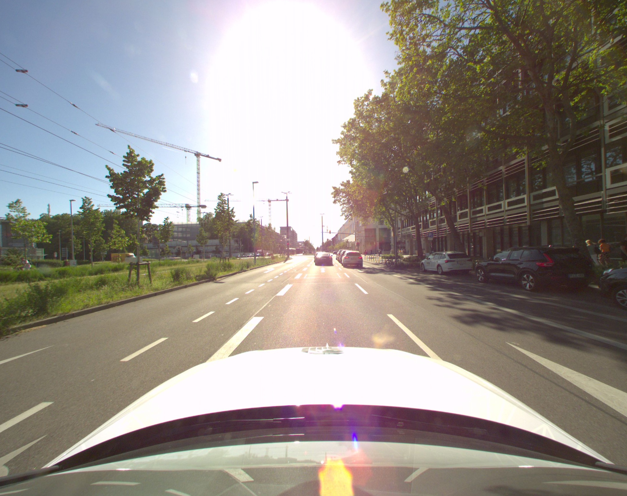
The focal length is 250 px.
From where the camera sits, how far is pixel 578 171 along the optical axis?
53.9 ft

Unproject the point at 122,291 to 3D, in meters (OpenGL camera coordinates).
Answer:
(-6.84, -1.54, -9.18)

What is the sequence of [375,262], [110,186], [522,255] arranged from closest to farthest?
[110,186] < [522,255] < [375,262]

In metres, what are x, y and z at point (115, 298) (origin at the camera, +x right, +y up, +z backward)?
(-6.04, -1.52, -7.84)

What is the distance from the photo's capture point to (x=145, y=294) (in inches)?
351

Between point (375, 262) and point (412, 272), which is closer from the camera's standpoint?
point (412, 272)

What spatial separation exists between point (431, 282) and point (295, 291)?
22.7ft

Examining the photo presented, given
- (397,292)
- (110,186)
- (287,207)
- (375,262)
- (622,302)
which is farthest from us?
(287,207)

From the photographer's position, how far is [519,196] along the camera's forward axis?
20.0 meters

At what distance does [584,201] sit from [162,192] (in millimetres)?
23296

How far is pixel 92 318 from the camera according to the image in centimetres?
617

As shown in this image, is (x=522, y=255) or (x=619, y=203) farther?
(x=619, y=203)

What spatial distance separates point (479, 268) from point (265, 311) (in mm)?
10655

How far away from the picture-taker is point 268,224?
40872 mm

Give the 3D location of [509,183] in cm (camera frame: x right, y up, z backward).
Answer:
(1774, 574, -2262)

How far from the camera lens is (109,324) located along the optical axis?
5576 millimetres

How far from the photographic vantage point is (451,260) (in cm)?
1503

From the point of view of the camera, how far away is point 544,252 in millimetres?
8549

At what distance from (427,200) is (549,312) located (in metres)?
28.2

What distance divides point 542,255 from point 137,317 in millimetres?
12497

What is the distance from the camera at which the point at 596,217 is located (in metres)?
16.1

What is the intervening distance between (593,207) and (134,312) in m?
24.2

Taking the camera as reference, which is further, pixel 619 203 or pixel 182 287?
pixel 619 203
